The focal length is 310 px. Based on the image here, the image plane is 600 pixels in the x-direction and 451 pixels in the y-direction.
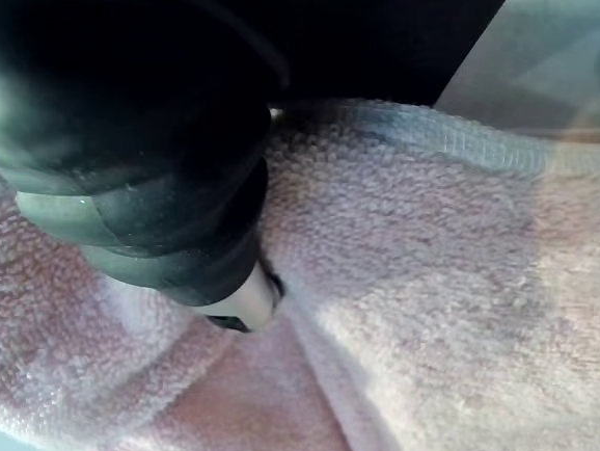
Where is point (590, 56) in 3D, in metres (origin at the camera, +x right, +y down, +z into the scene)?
(0.084, -0.049, 0.097)

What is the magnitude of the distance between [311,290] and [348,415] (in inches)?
2.18

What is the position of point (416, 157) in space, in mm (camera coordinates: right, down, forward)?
(26, -15, 74)

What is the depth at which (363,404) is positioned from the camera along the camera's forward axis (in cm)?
10.6

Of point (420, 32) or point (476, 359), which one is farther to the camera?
point (476, 359)

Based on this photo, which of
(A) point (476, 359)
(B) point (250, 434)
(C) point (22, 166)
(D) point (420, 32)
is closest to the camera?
(C) point (22, 166)

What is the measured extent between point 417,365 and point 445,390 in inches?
0.47

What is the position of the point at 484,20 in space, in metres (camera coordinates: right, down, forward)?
(0.036, -0.040, 0.065)

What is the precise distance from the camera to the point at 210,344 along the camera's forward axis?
9.5cm

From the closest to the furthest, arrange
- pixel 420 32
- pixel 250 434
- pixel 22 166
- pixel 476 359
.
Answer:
pixel 22 166
pixel 420 32
pixel 476 359
pixel 250 434

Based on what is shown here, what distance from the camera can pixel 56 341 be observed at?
7.6 cm

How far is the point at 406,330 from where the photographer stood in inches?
3.48

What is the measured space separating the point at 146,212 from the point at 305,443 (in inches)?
4.21

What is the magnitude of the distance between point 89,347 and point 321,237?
67 millimetres

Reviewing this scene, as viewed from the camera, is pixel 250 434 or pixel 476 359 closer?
pixel 476 359

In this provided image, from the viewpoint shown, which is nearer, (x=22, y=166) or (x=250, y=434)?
(x=22, y=166)

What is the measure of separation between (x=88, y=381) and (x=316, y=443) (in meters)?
0.08

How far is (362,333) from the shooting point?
9.2 cm

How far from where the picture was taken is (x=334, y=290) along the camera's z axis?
88 millimetres

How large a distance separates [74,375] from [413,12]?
113 millimetres

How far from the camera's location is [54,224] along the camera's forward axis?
0.177 ft

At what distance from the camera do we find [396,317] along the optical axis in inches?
3.45

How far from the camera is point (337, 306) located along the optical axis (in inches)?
3.56
